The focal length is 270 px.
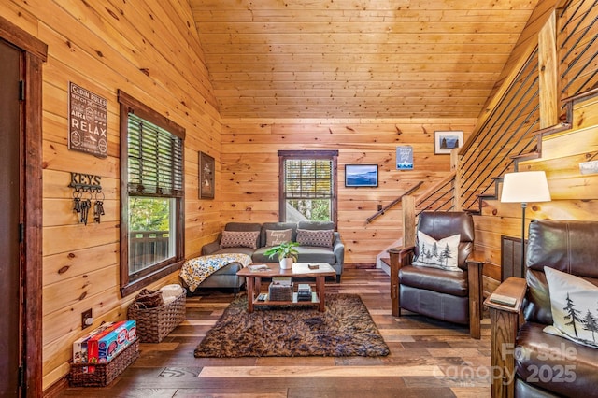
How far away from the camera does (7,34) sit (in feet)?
4.70

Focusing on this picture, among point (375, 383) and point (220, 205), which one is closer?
point (375, 383)

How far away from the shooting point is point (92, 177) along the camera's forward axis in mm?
2043

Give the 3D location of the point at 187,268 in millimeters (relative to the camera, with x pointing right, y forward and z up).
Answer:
(-1429, 3443, -891)

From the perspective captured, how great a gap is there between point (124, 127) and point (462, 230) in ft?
11.5

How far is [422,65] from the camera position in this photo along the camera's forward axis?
421 centimetres

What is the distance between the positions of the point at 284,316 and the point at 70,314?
176cm

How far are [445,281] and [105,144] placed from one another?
3.21 m

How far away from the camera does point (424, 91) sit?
4.58 metres

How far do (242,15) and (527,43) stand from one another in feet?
13.2

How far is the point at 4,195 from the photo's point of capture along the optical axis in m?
1.44

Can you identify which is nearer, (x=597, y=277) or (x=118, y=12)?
(x=597, y=277)

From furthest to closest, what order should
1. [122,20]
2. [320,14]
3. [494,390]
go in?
[320,14]
[122,20]
[494,390]

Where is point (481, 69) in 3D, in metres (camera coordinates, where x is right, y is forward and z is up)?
(2.90, 4.27, 2.05)

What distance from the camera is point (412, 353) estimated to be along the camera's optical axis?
2137 millimetres

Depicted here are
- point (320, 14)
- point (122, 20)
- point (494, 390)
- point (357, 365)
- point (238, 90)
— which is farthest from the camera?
point (238, 90)

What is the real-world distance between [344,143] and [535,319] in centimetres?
393

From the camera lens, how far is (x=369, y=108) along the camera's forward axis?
4906 mm

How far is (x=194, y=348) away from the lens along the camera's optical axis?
2242 mm

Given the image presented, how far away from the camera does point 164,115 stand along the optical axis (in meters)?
3.11

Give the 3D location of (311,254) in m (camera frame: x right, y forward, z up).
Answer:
(0.19, 4.07, -0.84)

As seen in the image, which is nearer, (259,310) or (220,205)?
(259,310)

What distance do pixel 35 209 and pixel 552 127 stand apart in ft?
12.6
